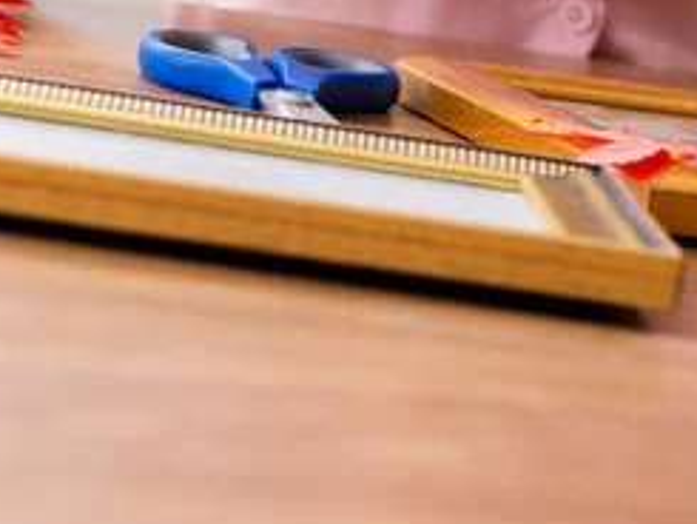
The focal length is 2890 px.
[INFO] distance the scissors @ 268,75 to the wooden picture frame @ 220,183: 19.1 cm
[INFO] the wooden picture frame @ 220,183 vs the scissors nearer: The wooden picture frame
